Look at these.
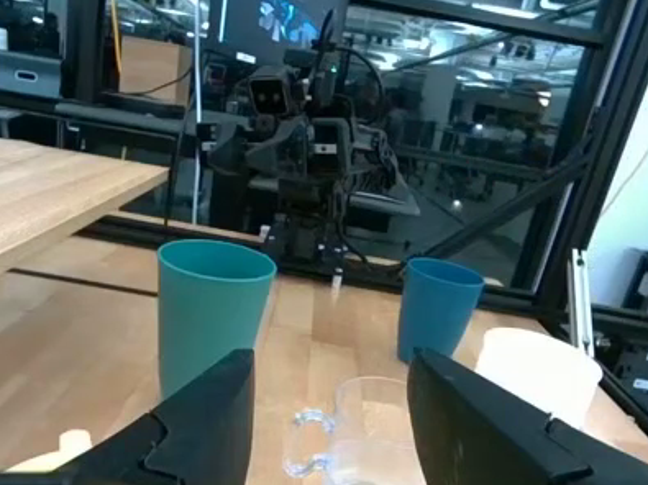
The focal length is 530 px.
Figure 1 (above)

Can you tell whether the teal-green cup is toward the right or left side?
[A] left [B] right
A
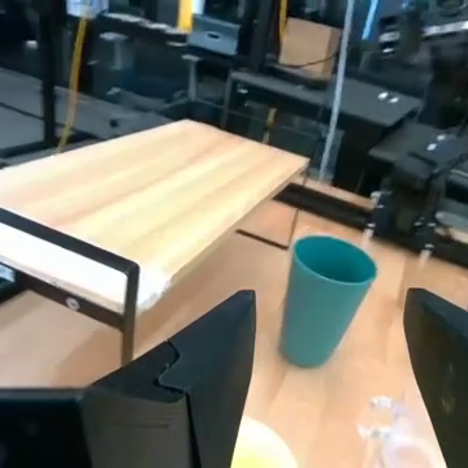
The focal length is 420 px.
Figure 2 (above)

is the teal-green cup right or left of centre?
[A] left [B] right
B
